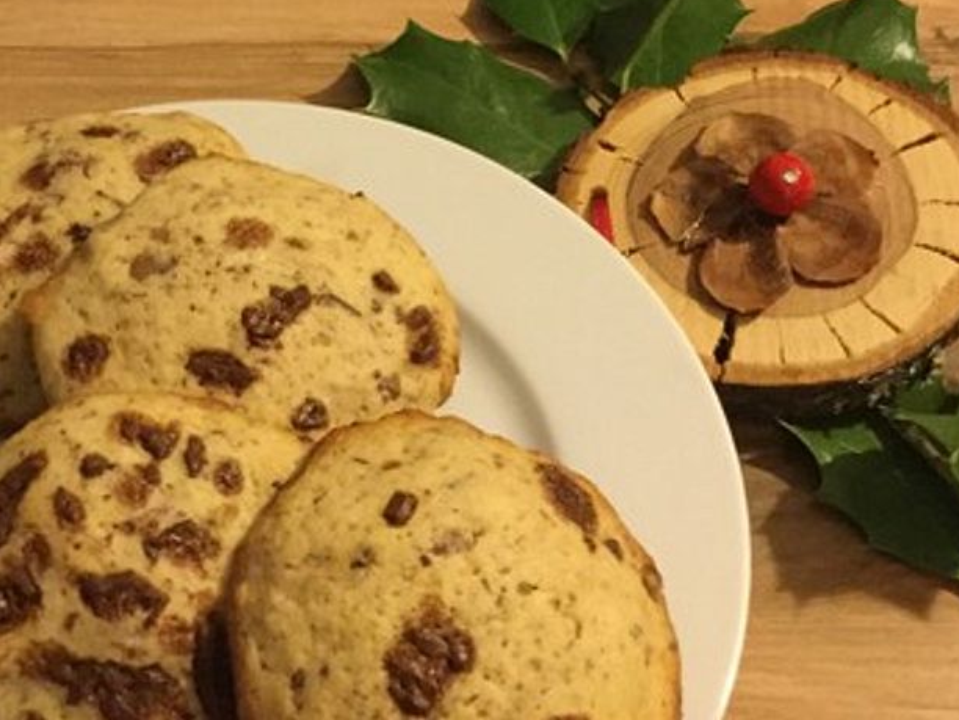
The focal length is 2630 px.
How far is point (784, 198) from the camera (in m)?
0.55
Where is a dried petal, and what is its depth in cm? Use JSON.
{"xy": [743, 140], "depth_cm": 56.4}
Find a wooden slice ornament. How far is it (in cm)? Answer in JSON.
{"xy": [796, 221], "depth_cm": 55.2}
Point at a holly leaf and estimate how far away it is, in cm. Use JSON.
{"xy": [474, 101], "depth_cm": 59.7}
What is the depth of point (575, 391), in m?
0.50
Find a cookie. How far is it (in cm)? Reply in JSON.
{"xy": [251, 301], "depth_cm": 48.2}
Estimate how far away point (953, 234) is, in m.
0.55
